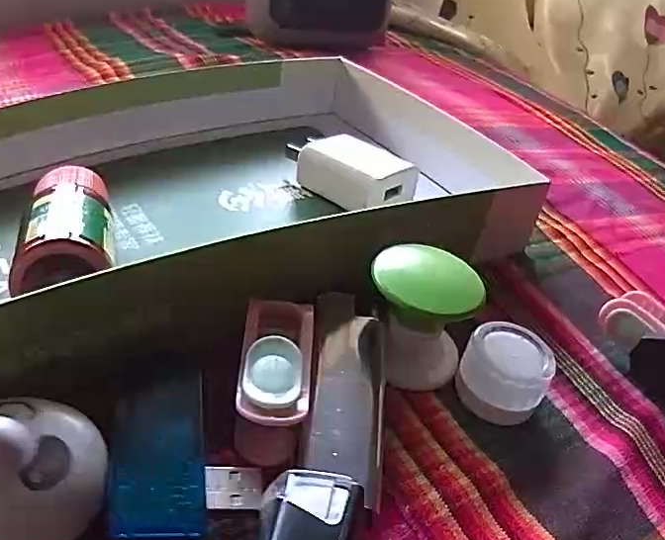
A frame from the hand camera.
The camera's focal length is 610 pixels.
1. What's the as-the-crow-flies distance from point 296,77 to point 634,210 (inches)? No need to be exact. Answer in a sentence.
Measured point to point, point 296,77 and point 634,210 are 8in apart.
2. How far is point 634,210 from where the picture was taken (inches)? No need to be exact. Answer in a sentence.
The image puts point 634,210 at a depth of 13in.
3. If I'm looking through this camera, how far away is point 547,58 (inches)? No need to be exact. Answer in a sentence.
The distance from the camera to point 547,58 is 25in.
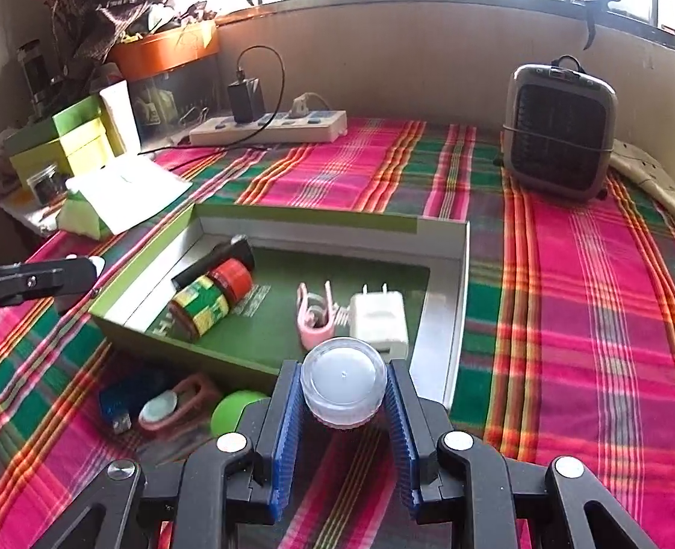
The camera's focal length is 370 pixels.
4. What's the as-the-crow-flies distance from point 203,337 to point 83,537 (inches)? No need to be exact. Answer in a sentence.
Measured point to point, point 203,337 and point 83,537 are 8in apart.
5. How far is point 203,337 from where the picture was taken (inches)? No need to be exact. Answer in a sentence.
The image puts point 203,337 at a depth of 10in.
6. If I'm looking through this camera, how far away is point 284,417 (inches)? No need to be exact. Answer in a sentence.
The distance from the camera to point 284,417 is 4in.
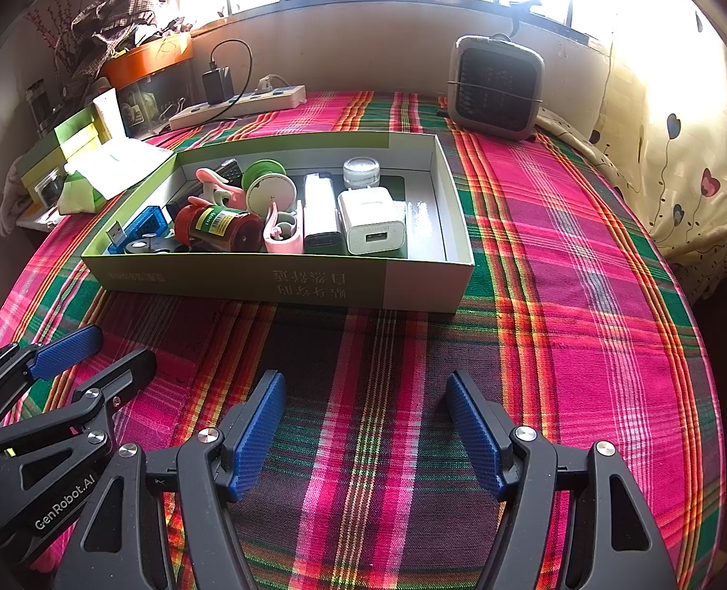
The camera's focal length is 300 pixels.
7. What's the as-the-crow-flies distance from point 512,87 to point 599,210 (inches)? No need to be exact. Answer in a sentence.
Measured point to point, point 512,87 and point 599,210 are 7in apart.
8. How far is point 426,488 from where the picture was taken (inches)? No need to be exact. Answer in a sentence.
The image puts point 426,488 at a depth of 4in.
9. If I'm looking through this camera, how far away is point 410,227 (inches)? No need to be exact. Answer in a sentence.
The distance from the camera to point 410,227 is 7in.
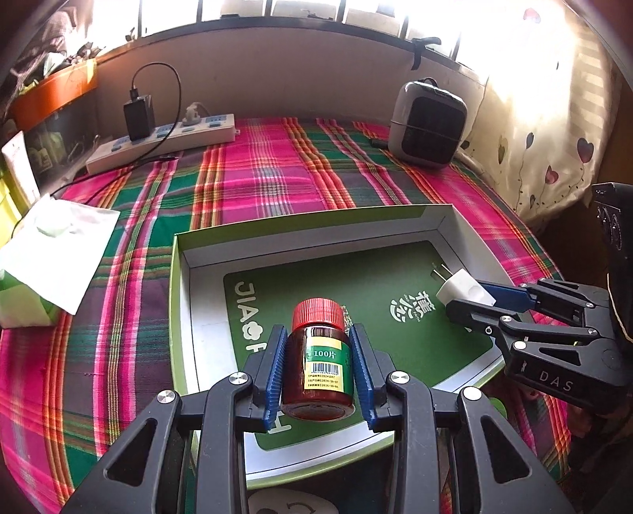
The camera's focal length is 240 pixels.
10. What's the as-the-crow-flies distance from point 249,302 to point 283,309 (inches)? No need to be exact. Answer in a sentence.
Measured point to point, point 249,302 and point 283,309 are 1in apart.
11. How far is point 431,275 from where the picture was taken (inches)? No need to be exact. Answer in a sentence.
The image puts point 431,275 at a depth of 8in.
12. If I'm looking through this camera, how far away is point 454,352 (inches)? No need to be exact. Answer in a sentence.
The distance from the camera to point 454,352 is 6in.
